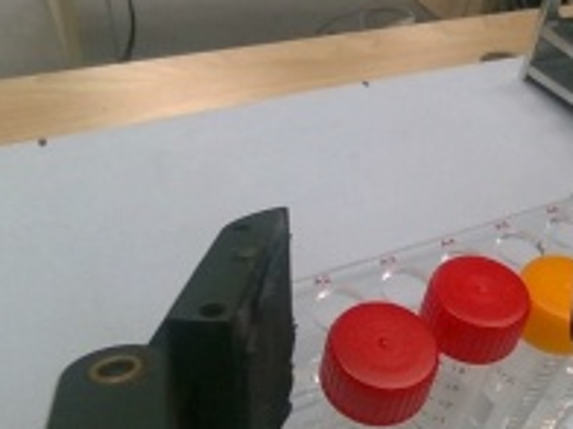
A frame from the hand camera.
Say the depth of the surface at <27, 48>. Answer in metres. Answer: 1.821 metres
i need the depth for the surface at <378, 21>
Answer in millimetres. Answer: 2131 millimetres
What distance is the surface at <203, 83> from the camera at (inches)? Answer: 17.8 inches
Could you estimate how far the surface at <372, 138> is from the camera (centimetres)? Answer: 37.9 centimetres
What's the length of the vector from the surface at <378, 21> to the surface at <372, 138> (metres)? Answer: 1.869 metres
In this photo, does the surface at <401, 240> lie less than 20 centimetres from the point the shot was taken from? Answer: Nope
